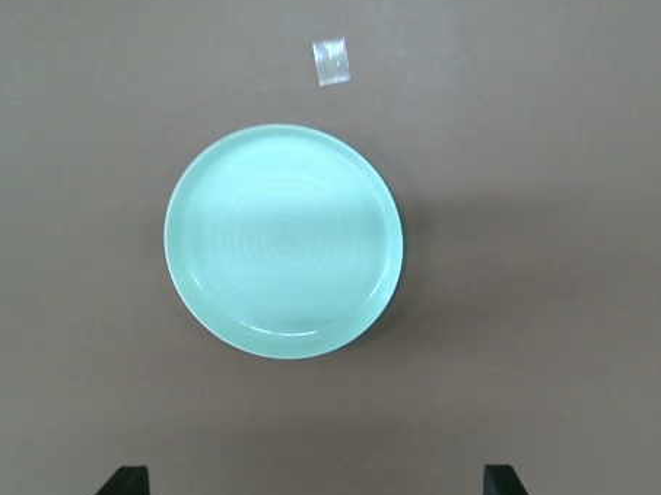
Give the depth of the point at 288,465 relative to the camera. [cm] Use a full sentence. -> Along the camera's viewing axis, the point at 288,465 is 50 centimeters out.
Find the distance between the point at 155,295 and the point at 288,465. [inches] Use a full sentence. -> From the point at 155,295 to the point at 288,465 it is 7 inches.
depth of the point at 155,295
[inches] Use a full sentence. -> The camera is separated from the point at 155,295 by 19 inches.
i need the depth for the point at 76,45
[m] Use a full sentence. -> The range from the camera to the point at 76,45 is 0.43 meters.
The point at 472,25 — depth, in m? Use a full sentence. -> From the lens, the point at 472,25 is about 0.41 meters away.
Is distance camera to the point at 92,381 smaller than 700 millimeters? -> Yes
